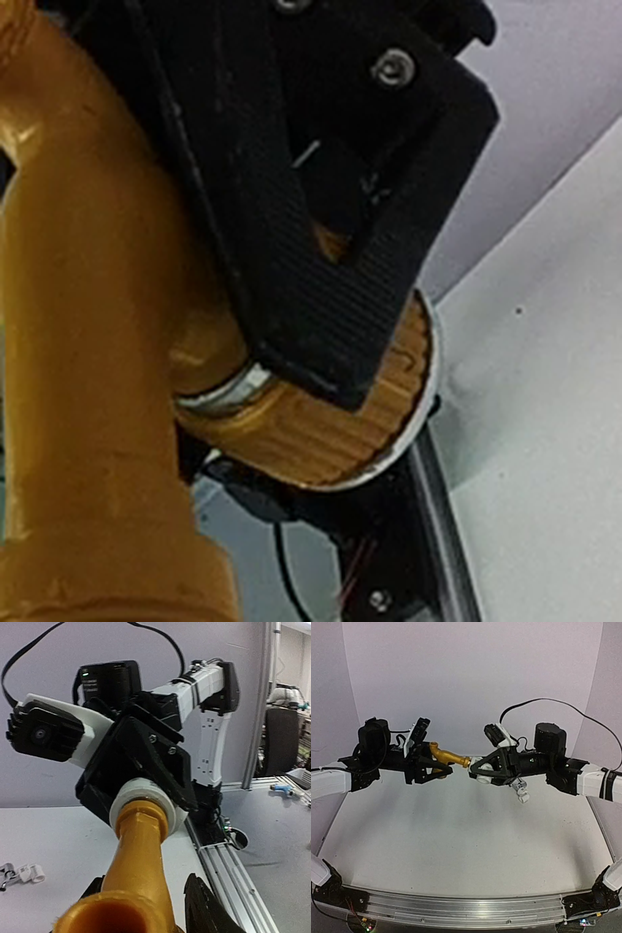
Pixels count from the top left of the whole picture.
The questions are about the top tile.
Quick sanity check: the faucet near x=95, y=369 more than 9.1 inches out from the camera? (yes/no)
no
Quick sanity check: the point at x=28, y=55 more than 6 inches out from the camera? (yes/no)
no
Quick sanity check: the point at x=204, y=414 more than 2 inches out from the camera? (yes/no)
yes
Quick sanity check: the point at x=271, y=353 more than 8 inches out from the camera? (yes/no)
no
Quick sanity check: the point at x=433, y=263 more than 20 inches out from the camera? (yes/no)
yes
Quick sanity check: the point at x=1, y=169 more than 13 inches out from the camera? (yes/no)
no
